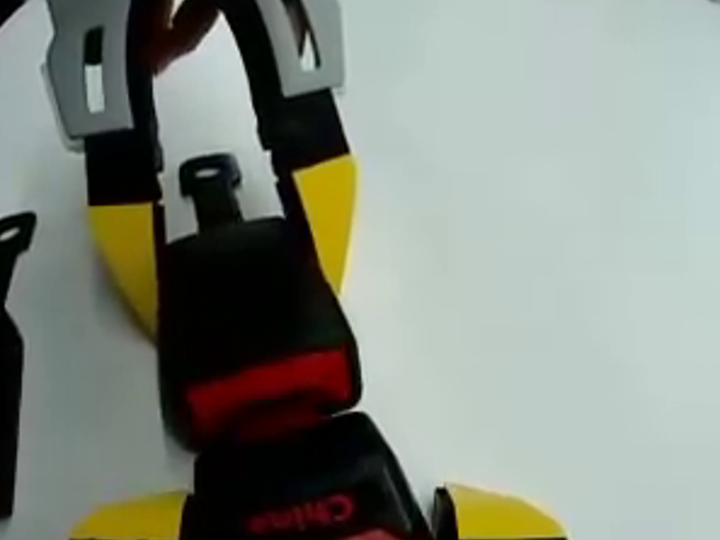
Using depth, how far is point (40,483) from point (161,245)?

About 9 centimetres, straight-line.

How far back from the lens is point (311,81)?

It's roughly 16 centimetres from the lens.

Tell me whether point (144,127) is closer to the camera than point (607,342). Return a boolean.

True

